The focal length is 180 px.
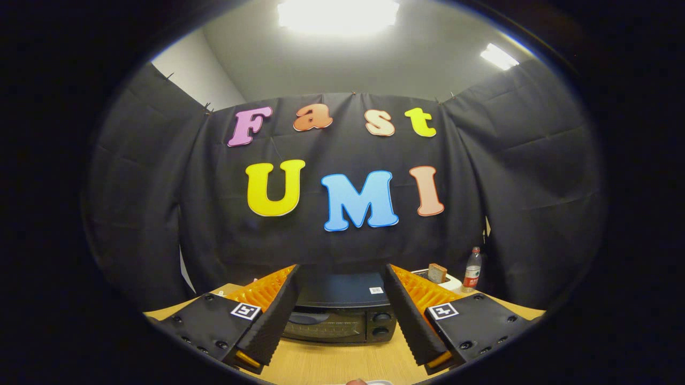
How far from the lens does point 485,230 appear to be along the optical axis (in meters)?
0.70

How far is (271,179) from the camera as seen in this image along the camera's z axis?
0.84m

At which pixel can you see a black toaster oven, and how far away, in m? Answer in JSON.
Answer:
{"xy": [342, 312], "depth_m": 0.286}

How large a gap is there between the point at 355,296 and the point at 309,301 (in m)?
0.11

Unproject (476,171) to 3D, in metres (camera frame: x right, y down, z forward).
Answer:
(0.728, -0.181, 0.779)

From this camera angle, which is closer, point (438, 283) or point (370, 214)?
point (438, 283)

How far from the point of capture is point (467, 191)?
81.4cm

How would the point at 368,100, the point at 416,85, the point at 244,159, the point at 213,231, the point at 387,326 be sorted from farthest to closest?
the point at 416,85, the point at 368,100, the point at 244,159, the point at 213,231, the point at 387,326

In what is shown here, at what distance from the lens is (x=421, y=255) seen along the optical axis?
79.9 centimetres

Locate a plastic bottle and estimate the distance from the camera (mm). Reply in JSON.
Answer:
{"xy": [472, 269], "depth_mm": 458}

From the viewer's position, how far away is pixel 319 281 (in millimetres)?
463

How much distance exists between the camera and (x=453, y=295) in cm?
8.1

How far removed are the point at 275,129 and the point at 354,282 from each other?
3.387ft

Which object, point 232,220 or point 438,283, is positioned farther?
point 232,220

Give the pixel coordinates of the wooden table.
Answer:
[342, 363]

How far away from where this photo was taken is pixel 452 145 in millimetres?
931

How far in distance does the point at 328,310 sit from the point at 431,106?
5.034 feet

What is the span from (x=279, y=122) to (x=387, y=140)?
2.274 ft

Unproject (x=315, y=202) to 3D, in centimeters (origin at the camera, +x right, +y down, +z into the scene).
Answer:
(-15.0, 1.9, 82.9)

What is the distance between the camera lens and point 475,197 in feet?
2.54
